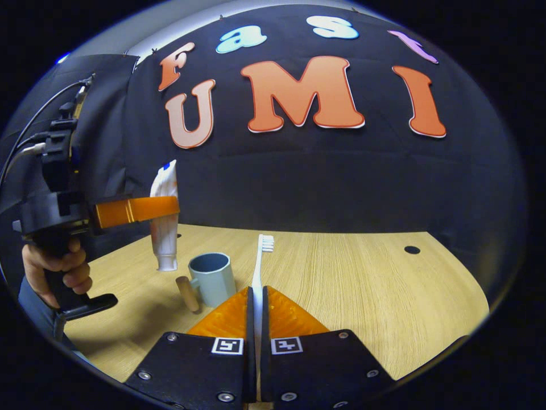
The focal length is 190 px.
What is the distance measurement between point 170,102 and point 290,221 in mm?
764

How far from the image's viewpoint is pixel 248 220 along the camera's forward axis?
0.663 meters

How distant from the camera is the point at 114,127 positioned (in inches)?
23.31

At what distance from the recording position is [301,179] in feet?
1.775

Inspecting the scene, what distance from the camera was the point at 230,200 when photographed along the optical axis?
0.659 meters

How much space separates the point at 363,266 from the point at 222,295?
0.313 meters

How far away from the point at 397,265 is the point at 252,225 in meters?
0.502

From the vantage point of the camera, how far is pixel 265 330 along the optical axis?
7.7 cm

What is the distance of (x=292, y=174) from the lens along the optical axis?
544 mm

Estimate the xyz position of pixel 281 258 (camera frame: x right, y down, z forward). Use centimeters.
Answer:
(2.4, 15.2, 44.4)

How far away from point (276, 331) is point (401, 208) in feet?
1.816

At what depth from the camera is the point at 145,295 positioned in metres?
0.269

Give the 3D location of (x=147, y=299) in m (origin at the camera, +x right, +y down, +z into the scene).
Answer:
(-0.250, 0.219, 0.255)

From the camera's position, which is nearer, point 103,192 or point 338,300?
point 338,300

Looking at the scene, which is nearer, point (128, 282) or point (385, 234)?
point (128, 282)

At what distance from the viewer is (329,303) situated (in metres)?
0.266

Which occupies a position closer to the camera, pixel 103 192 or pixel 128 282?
pixel 128 282

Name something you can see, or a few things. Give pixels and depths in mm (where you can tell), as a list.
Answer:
- toothbrush (260,273)
- desktop (344,284): 313 mm
- cup (211,278): 239 mm
- wooden handle (186,294): 214 mm
